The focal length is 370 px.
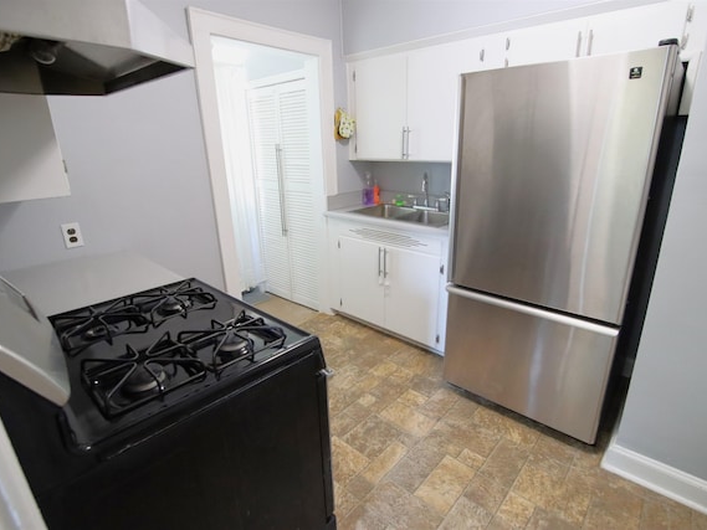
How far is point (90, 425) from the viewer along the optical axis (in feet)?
2.38

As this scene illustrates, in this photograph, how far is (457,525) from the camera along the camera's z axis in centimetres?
142

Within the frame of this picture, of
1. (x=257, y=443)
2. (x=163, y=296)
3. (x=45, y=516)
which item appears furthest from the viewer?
(x=163, y=296)

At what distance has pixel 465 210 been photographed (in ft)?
5.91

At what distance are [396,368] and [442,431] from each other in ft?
2.00

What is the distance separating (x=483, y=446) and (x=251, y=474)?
1.28 meters

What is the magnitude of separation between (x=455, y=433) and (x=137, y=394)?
1.56 meters

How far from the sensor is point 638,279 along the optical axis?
68.2 inches

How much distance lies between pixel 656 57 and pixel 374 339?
222cm

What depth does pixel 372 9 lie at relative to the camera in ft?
8.45

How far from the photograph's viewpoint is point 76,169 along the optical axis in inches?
70.0

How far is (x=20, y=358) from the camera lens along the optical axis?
0.52m

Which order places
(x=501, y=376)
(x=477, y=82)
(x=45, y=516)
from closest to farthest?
(x=45, y=516) < (x=477, y=82) < (x=501, y=376)

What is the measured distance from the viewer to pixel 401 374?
2.38 metres

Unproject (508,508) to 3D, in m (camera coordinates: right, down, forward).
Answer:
(0.63, 0.98, 1.48)

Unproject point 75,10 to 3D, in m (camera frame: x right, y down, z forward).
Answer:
(-0.36, -0.33, 0.49)

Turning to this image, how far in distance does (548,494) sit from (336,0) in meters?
3.23

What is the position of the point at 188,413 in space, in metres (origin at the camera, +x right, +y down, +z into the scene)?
(-0.34, 0.31, 0.79)

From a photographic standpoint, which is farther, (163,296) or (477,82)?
(477,82)

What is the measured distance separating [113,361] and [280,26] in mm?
2282

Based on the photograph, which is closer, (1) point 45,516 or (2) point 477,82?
(1) point 45,516

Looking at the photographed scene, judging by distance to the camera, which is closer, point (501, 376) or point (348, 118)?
point (501, 376)

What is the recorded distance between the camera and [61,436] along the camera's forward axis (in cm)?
64
